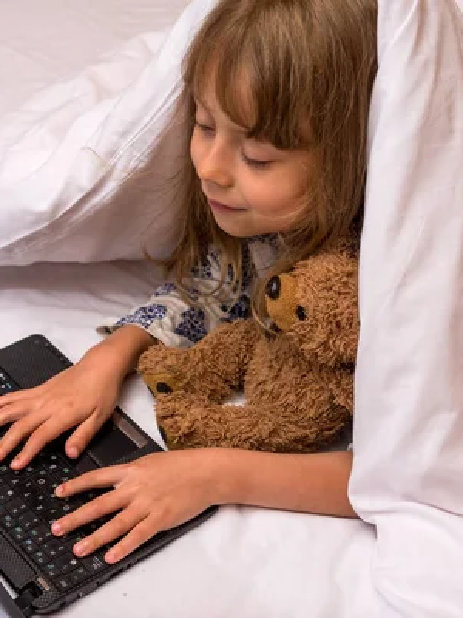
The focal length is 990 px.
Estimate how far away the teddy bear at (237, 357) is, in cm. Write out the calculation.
Edge pixels: (138, 361), (355, 361)
Actual span ≈ 21.3 cm
Span in the image = 355 − 138 = 217 px
Depth = focal length × actual span / span in the image = 990 × 21.3 / 217 = 97.2 cm
